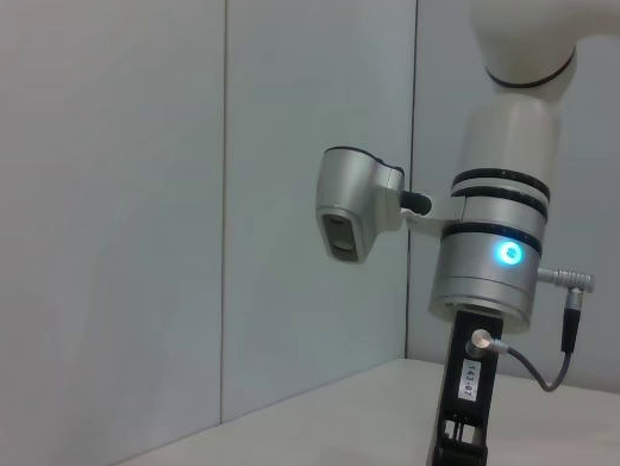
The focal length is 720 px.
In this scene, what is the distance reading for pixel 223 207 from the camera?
0.67 m

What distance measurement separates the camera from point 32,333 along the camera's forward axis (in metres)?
0.51

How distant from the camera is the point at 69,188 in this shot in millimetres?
527

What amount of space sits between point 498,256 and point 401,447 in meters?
0.30

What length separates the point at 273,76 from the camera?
0.72 m

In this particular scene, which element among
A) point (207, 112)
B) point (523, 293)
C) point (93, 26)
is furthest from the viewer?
point (207, 112)

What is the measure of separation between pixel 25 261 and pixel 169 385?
18.7 cm

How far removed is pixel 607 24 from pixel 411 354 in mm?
657

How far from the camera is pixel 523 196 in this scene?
437 mm

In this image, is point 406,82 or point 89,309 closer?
point 89,309

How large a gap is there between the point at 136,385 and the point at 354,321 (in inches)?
13.99

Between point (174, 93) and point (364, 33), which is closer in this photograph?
point (174, 93)

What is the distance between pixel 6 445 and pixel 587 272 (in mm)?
673

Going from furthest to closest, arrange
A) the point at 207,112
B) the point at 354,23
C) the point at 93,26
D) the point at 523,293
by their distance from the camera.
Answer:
the point at 354,23
the point at 207,112
the point at 93,26
the point at 523,293

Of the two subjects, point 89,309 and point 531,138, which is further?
point 89,309

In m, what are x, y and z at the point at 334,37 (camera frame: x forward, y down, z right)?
(0.817, -0.219, 0.028)

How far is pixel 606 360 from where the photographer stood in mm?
877

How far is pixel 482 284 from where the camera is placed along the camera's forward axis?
1.384 ft

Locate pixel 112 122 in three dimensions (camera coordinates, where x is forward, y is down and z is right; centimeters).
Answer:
(55.6, -8.5, -15.2)

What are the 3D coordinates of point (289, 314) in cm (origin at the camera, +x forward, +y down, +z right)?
(77.3, 8.7, -2.2)

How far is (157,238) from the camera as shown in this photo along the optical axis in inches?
23.80

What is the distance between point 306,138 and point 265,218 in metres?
0.11

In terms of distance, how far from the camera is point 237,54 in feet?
2.21
